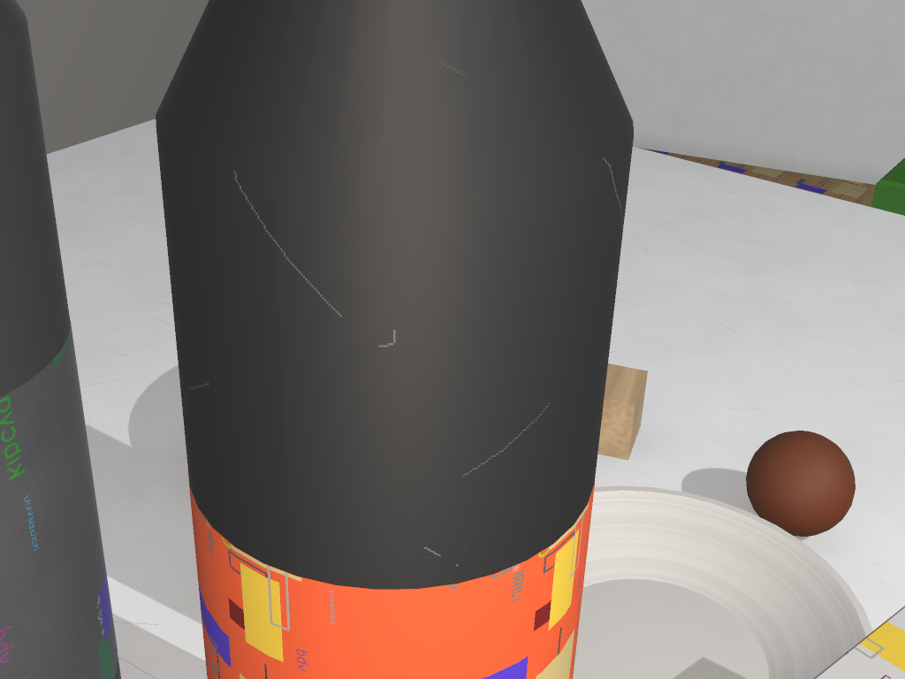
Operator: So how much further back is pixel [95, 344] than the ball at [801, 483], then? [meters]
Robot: 0.143 m.
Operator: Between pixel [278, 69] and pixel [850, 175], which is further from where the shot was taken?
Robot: Pixel [850, 175].
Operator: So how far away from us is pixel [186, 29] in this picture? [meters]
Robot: 1.026 m.
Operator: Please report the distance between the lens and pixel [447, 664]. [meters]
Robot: 0.231 m.
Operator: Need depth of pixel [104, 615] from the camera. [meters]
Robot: 0.339 m.
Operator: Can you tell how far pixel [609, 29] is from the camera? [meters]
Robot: 2.750 m.
